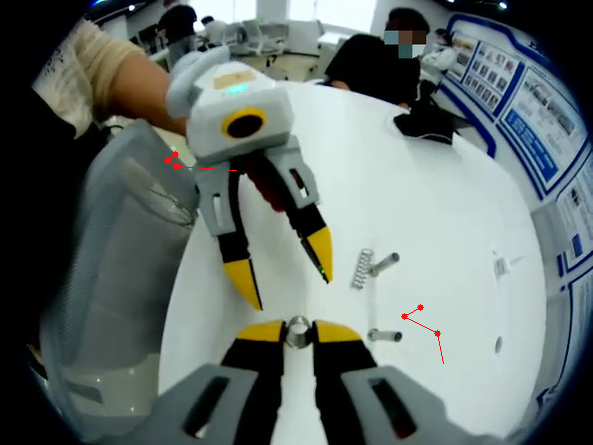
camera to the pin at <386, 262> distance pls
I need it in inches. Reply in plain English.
The pin at <386, 262> has a depth from the camera of 7.8 inches.
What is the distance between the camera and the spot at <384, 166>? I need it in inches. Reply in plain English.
The depth of the spot at <384, 166> is 13.1 inches.
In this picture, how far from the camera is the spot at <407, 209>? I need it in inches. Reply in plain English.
The range from the camera to the spot at <407, 209> is 11.5 inches.
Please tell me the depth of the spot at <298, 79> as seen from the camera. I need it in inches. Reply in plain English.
The scene depth at the spot at <298, 79> is 82.9 inches.
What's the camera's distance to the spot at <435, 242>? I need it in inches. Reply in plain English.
The spot at <435, 242> sits 10.6 inches from the camera.
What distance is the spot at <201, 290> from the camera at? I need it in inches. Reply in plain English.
In this image, the depth of the spot at <201, 290> is roughly 8.3 inches.
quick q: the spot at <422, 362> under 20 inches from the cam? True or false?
true
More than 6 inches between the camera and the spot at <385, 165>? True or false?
true
